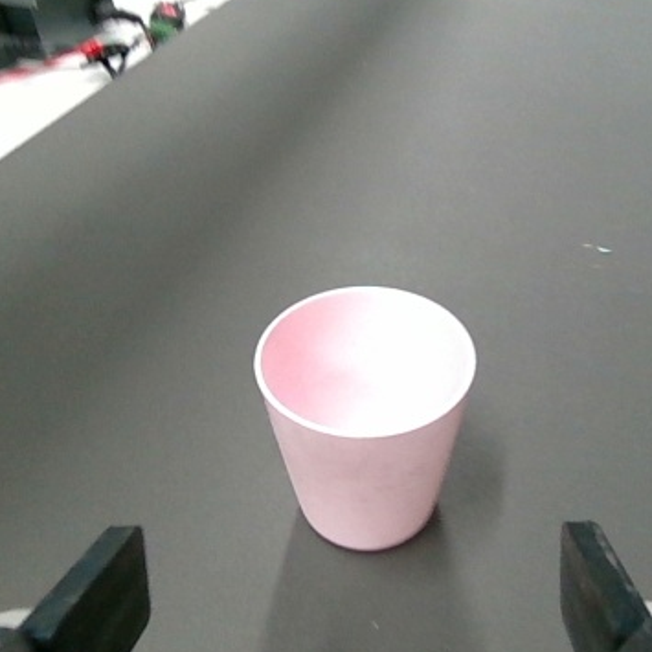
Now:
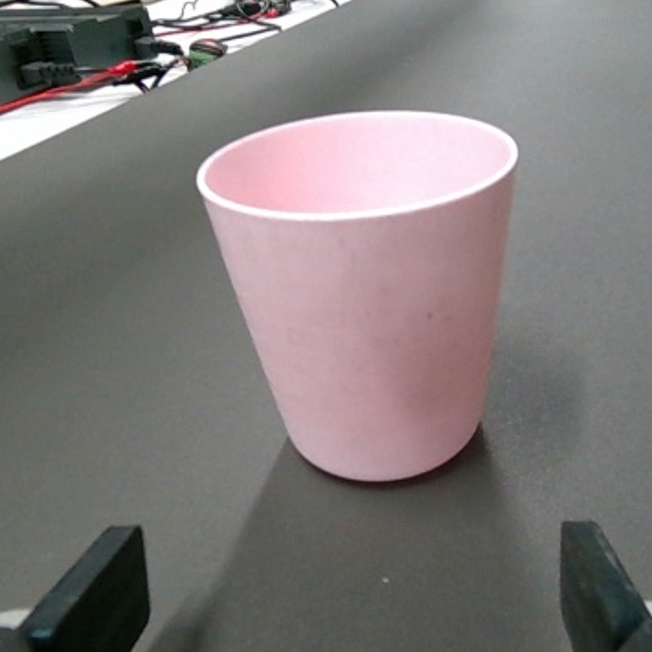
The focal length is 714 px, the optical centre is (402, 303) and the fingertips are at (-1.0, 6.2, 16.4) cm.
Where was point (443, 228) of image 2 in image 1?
[426, 433]
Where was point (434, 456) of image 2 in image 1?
[404, 531]
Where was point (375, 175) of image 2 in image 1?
[373, 358]
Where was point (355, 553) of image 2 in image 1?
[353, 606]
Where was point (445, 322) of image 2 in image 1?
[421, 474]
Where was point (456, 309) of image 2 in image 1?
[429, 467]
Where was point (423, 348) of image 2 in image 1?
[406, 487]
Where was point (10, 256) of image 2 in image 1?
[32, 302]
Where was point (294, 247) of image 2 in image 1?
[331, 445]
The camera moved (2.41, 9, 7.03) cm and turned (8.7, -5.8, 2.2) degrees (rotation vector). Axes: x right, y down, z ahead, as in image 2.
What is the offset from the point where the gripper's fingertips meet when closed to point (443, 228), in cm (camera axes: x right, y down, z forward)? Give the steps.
In image 1: (426, 433)
Lens distortion: small
Corrected for the turn = (426, 433) rotated by (-8.7, 5.8, -2.2) degrees = (509, 548)
Disparity in y = 548 - 228 = 320 px
Pixels from centre = 548 - 303 = 245 px
Depth = (focal length * move down - pixels from centre * move ahead) / disparity = (714 * 9 - 245 * 7.03) / 320 = (6426 - 1722.35) / 320 = 4703.65 / 320 = 14.7 cm
Right of the camera = (x - centre x) * depth / focal length = (443 - 402) * 14.7 / 714 = 0.8 cm
Down from the camera = (y - centre y) * depth / focal length = (228 - 303) * 14.7 / 714 = -1.5 cm
From the fingertips = (right, down, depth) - fingertips = (0.8, -1.5, 14.7) - (-1.0, 6.2, 16.4) = (1.8, -7.7, -1.7) cm
Between the fingers? no
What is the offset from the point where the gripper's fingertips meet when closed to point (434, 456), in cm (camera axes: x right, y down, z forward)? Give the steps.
In image 1: (404, 531)
Lens distortion: small
Corrected for the turn = (404, 531) rotated by (-8.7, 5.8, -2.2) degrees = (491, 658)
Disparity in y = 658 - 456 = 202 px
Pixels from centre = 658 - 303 = 355 px
Depth = (focal length * move down - pixels from centre * move ahead) / disparity = (714 * 9 - 355 * 7.03) / 202 = (6426 - 2495.65) / 202 = 3930.35 / 202 = 19.5 cm
Right of the camera = (x - centre x) * depth / focal length = (434 - 402) * 19.5 / 714 = 0.9 cm
Down from the camera = (y - centre y) * depth / focal length = (456 - 303) * 19.5 / 714 = 4.2 cm
From the fingertips = (right, down, depth) - fingertips = (0.9, 4.2, 19.5) - (-1.0, 6.2, 16.4) = (1.9, -2.0, 3.1) cm
Between the fingers? no
